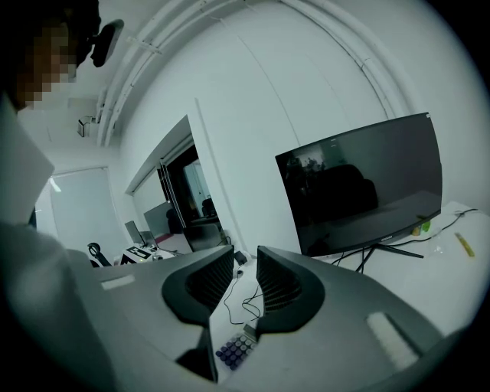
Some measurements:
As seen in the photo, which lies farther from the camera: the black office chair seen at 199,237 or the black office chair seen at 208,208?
The black office chair seen at 208,208
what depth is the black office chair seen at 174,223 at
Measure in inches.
23.2 inches
